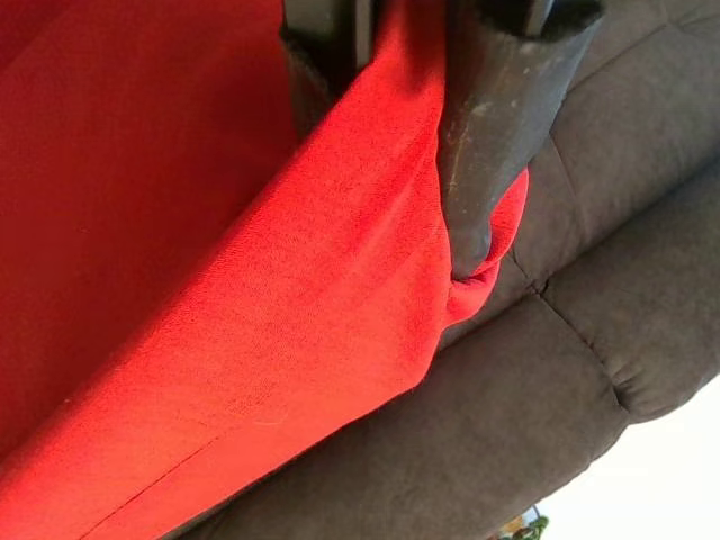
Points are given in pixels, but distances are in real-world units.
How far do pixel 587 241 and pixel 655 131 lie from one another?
175 mm

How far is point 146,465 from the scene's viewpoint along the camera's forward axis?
3.16 inches

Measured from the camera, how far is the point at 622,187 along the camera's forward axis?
1.956 feet

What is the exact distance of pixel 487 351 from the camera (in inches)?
22.07

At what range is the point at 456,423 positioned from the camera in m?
0.522

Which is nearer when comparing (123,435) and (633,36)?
(123,435)

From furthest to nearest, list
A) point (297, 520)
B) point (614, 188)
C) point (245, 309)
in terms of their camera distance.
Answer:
point (614, 188) > point (297, 520) > point (245, 309)

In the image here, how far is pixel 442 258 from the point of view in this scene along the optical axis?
73mm

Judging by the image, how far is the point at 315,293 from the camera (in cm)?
6.3

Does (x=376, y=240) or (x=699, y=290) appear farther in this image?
(x=699, y=290)

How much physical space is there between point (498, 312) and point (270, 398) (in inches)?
21.76

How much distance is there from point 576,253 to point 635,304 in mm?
99

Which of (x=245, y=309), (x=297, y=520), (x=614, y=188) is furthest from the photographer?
(x=614, y=188)

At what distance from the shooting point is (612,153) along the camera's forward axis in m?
0.596

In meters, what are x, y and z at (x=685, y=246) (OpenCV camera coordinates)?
(0.405, -0.036, 0.546)

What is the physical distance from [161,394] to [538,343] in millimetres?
555

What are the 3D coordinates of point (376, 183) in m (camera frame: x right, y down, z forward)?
(0.002, -0.012, 0.057)

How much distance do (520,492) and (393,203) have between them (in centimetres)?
55.5

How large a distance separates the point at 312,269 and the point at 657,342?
60.4 centimetres

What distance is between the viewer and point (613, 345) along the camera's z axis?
54.9 centimetres

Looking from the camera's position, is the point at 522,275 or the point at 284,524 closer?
the point at 284,524

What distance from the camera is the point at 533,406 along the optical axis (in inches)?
20.62

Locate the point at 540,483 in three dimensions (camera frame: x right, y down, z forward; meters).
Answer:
(0.212, 0.246, 0.520)
